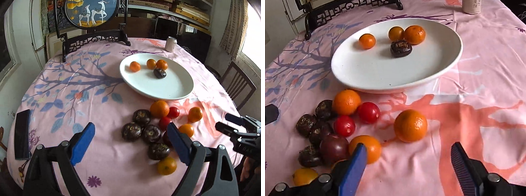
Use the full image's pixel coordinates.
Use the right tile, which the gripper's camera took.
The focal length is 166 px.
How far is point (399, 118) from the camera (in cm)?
19.4
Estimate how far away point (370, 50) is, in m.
0.35
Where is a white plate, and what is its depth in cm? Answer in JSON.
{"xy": [386, 78], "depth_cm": 27.9}
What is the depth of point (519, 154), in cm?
16.5
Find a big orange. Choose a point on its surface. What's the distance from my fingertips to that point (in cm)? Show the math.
Where the fingertips would meet: pixel (411, 149), depth ≈ 12.9 cm
Big orange: pixel (410, 125), depth ≈ 18.3 cm
Ahead = object depth − fingertip depth = 18.3 − 12.9 = 5.4 cm
Right of the fingertips ≈ 0.0 cm
Down from the fingertips ≈ -1.2 cm
Straight-line distance = √(ahead² + right² + down²) = √(5.4² + 0.0² + (-1.2)²) = 5.5 cm
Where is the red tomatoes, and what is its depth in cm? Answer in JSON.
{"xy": [345, 126], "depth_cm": 20.6}
